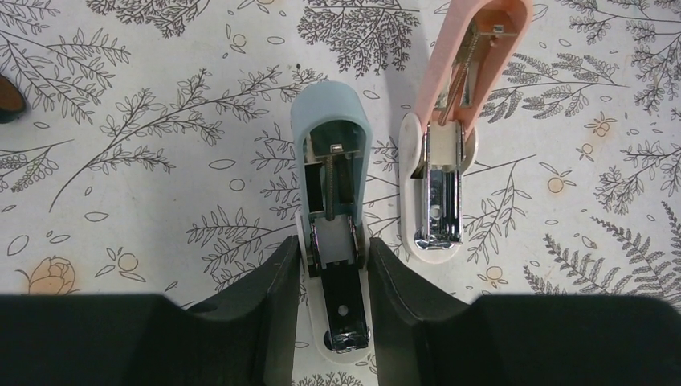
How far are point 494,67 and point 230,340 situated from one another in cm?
12.0

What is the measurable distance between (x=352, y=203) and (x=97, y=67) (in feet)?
0.419

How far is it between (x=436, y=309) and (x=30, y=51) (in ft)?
0.637

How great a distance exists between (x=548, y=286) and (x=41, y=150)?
23.8cm

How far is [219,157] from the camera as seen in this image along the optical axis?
15.3 centimetres

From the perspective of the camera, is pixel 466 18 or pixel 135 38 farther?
pixel 135 38

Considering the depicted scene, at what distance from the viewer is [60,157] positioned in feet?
0.473

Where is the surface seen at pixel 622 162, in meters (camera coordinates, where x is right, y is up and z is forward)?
(0.149, 0.018, 0.181)

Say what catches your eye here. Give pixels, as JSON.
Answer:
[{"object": "opened blue stapler", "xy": [329, 121]}]

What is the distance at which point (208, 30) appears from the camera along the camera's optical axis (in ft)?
0.516

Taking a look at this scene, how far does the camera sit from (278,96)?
0.522ft

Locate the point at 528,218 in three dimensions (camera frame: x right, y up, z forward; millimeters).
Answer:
(92, -11, 171)

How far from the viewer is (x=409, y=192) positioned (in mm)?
155

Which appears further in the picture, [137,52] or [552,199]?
[552,199]

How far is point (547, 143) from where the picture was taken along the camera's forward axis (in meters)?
0.176

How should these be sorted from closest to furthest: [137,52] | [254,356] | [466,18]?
[254,356]
[466,18]
[137,52]

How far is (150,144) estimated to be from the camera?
0.491 ft

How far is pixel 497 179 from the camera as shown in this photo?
0.170 m
